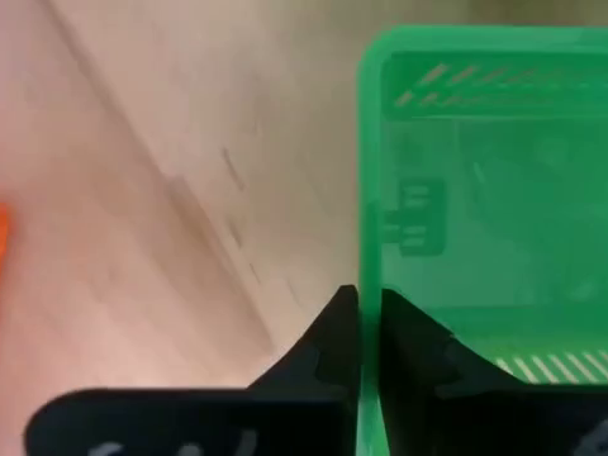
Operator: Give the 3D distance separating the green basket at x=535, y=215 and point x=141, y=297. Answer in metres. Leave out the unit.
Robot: 0.141
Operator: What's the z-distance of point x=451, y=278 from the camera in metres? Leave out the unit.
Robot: 0.143
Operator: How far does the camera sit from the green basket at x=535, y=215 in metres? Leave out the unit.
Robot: 0.137
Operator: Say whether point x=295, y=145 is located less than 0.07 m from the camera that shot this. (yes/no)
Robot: no
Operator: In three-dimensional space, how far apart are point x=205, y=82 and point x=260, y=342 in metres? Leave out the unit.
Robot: 0.093
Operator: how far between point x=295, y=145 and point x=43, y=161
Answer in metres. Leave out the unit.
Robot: 0.082
